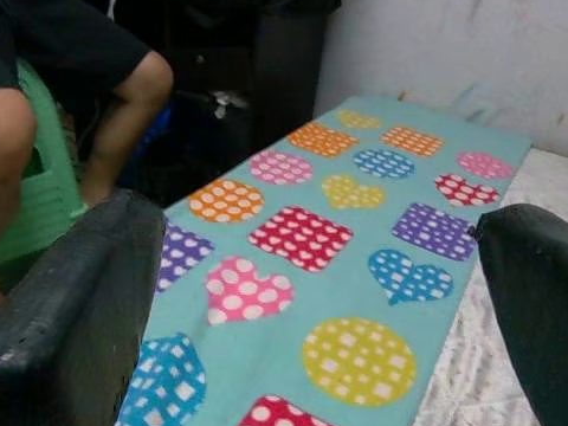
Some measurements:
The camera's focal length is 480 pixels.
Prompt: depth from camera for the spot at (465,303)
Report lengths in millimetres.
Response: The distance between the lens and the spot at (465,303) is 688 millimeters.

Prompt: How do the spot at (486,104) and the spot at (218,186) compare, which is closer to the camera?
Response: When the spot at (486,104) and the spot at (218,186) are compared by distance to the camera, the closer is the spot at (218,186).

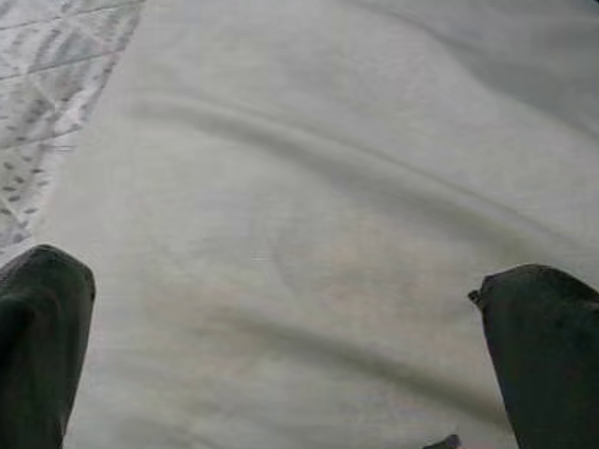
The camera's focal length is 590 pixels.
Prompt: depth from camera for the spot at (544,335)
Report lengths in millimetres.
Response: The distance between the lens and the spot at (544,335) is 86 millimeters.

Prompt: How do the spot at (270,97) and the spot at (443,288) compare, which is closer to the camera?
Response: When the spot at (270,97) and the spot at (443,288) are compared by distance to the camera, the closer is the spot at (443,288).

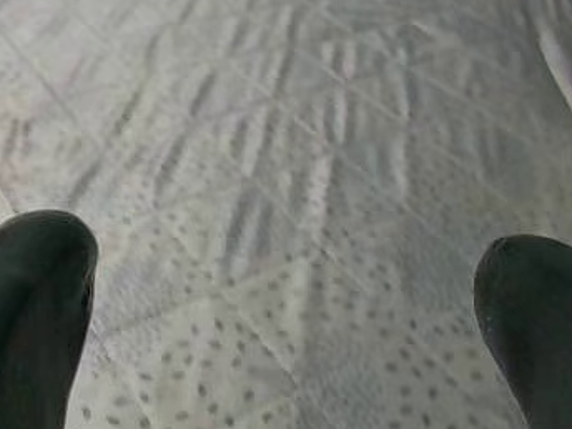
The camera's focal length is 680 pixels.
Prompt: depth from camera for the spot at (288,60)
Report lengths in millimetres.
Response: The distance between the lens and the spot at (288,60) is 782 millimeters.

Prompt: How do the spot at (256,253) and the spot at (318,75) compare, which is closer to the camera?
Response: When the spot at (256,253) and the spot at (318,75) are compared by distance to the camera, the closer is the spot at (256,253).

